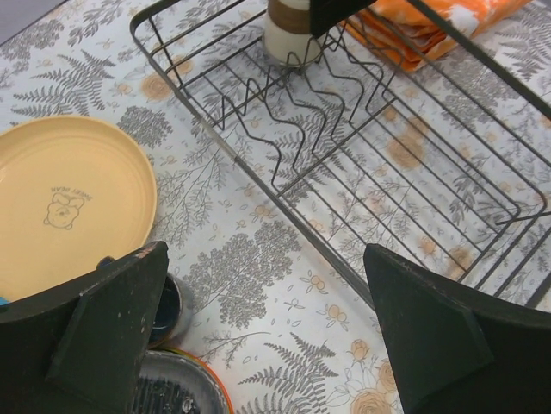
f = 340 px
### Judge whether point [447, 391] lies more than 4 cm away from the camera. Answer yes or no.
Yes.

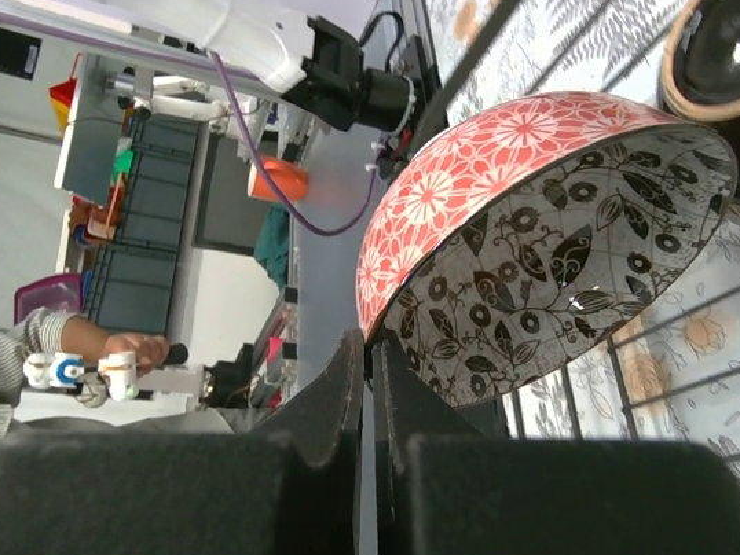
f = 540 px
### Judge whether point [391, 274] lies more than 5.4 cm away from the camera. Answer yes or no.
Yes.

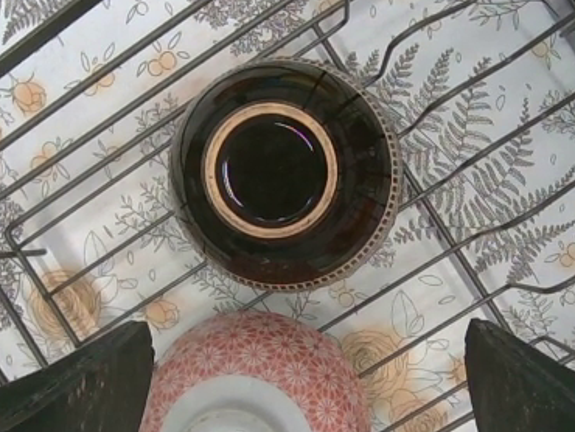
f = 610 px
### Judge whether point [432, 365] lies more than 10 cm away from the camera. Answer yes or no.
Yes.

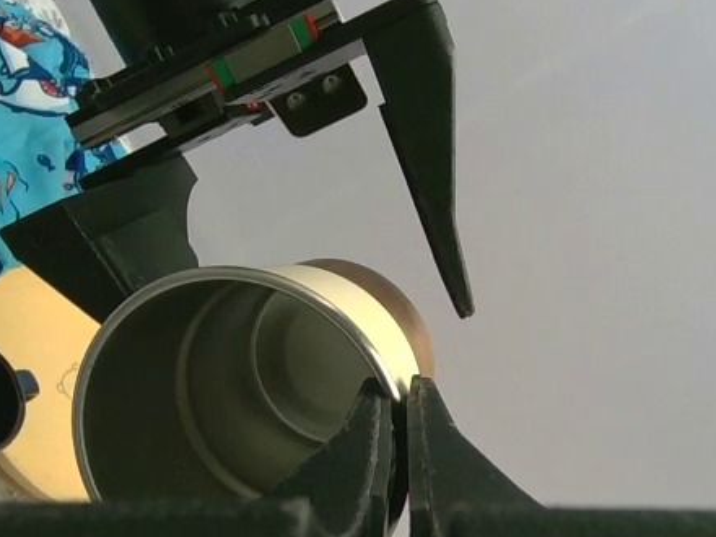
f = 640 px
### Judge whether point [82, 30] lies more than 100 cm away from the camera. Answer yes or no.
No.

